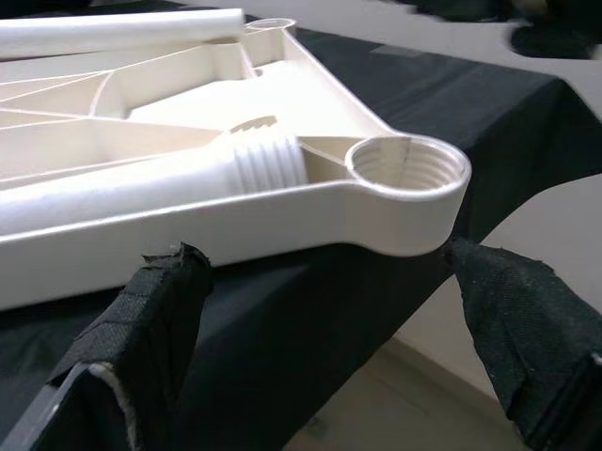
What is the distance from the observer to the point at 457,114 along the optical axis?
319 mm

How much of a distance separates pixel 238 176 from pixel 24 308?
11.3 cm

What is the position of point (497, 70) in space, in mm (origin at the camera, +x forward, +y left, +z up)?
(401, -210, 168)

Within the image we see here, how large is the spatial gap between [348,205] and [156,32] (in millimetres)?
309

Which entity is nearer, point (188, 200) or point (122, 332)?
point (122, 332)

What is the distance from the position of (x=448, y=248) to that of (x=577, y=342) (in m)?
0.049

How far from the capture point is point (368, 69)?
41.7 cm

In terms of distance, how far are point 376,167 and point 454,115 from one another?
0.542 feet

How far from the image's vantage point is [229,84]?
35.9 centimetres

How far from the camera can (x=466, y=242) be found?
9.9 centimetres

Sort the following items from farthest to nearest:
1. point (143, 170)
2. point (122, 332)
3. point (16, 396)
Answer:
point (143, 170) → point (16, 396) → point (122, 332)

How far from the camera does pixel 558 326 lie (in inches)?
2.56

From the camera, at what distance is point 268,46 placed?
0.379m

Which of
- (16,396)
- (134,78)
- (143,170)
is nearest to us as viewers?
(16,396)

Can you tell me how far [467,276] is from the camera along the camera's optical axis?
0.303 ft

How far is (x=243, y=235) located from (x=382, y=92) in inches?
10.04

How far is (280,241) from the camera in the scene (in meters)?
0.176

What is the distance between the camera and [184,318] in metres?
0.084

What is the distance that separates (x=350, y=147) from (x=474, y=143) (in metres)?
0.132

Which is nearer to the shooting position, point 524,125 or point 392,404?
point 524,125

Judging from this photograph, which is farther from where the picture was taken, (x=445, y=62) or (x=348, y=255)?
(x=445, y=62)

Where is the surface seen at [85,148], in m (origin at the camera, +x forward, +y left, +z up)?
(0.245, 0.137, 0.052)

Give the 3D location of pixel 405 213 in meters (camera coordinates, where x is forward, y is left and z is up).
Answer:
(0.173, -0.048, 0.007)
